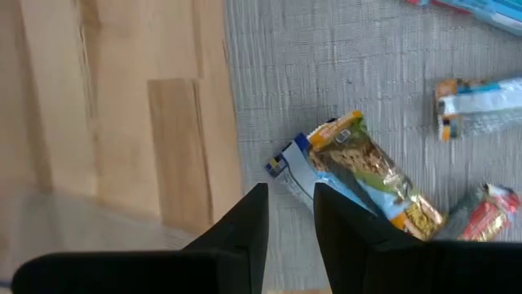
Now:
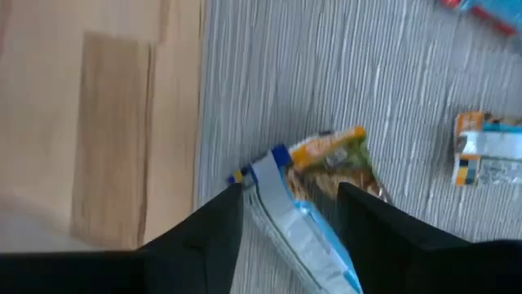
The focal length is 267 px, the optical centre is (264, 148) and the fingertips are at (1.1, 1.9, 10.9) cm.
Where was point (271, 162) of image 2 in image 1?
[295, 148]
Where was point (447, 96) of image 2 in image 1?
[425, 72]
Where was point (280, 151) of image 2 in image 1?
[301, 139]
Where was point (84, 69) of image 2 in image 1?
[151, 104]
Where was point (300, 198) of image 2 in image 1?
[321, 171]
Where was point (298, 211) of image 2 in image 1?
[322, 180]
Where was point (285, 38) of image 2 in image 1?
[289, 53]
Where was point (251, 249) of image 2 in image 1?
[292, 213]
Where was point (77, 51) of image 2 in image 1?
[144, 94]
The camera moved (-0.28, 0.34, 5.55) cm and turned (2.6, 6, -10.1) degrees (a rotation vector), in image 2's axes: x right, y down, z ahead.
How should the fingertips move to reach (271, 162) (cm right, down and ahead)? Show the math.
In image 1: (295, 148)
Lens distortion: small
Corrected for the turn = (295, 148) rotated by (-2.6, -6, 10.1) degrees = (266, 163)
Shift in x = 266 - 271 = -5 px, too small to triangulate
Depth ~ 14.1 cm
Right of the camera = (x - centre x) * depth / focal length = (271 - 264) * 14.1 / 267 = 0.4 cm
Down from the camera = (y - centre y) * depth / focal length = (162 - 148) * 14.1 / 267 = 0.7 cm
Offset = (right, down, depth) - fingertips = (0.4, 0.7, 14.1) - (1.1, 1.9, 10.9) = (-0.7, -1.2, 3.2) cm
Between the fingers? no
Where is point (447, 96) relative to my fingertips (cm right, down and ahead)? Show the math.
In image 1: (425, 72)
Lens distortion: small
Corrected for the turn = (425, 72) rotated by (-2.6, -6, 10.1) degrees = (397, 114)
Shift in x = 397 - 447 = -50 px
Pixels from centre = 397 - 264 = 133 px
Depth = (focal length * move right - pixels from centre * move ahead) / shift = (267 * (-0.28) - 133 * 5.55) / (-50) = (-74.76 - 738.15) / (-50) = -812.91 / (-50) = 16.3 cm
Right of the camera ~ 11.4 cm
Down from the camera ~ -3.2 cm
Offset = (right, down, depth) - fingertips = (11.4, -3.2, 16.3) - (1.1, 1.9, 10.9) = (10.3, -5.1, 5.4) cm
Between the fingers? no
